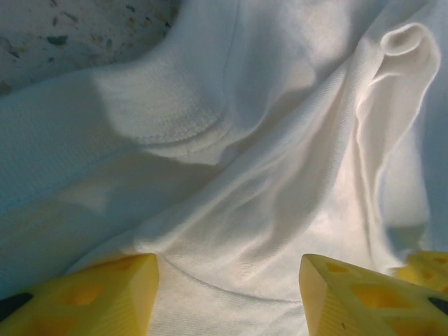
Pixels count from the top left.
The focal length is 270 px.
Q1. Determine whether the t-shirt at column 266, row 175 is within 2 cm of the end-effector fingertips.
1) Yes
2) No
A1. 2

